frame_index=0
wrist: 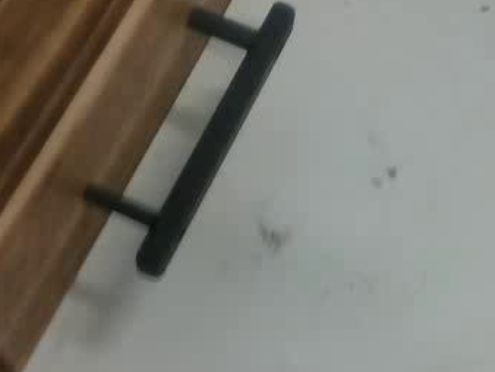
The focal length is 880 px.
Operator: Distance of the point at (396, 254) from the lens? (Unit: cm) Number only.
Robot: 52.5
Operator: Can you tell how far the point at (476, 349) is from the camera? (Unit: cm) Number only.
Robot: 49.7
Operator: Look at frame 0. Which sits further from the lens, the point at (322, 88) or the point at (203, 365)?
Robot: point at (322, 88)
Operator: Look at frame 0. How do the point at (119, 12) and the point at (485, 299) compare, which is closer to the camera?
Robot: point at (119, 12)
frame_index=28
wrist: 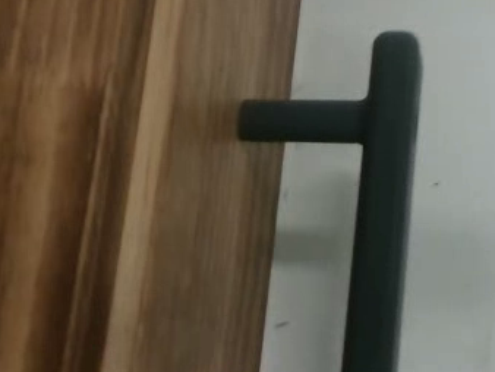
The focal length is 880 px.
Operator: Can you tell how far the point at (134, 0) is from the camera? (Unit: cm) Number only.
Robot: 22.8
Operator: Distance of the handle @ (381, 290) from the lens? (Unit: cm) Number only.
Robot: 25.1
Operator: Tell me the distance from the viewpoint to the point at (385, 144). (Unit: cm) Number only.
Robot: 26.4
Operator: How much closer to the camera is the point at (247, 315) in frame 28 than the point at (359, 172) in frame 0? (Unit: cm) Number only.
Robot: 24.5
